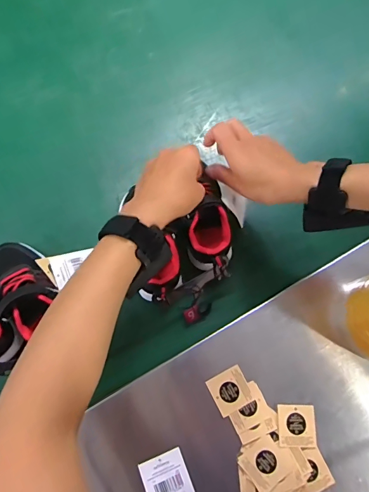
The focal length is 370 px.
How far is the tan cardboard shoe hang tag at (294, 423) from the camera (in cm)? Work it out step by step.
Opposite edges: (296, 404), (296, 446)
Actual size ≈ 4.9 cm
Size in pixels = 446 - 404 = 42 px
Depth = focal length * actual size / size in pixels = 370 * 4.9 / 42 = 43.2 cm
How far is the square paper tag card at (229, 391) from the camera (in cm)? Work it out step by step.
Opposite edges: (221, 372), (239, 409)
Actual size ≈ 4.8 cm
Size in pixels = sqrt((239 - 221)^2 + (409 - 372)^2) = 41 px
Depth = focal length * actual size / size in pixels = 370 * 4.8 / 41 = 43.3 cm
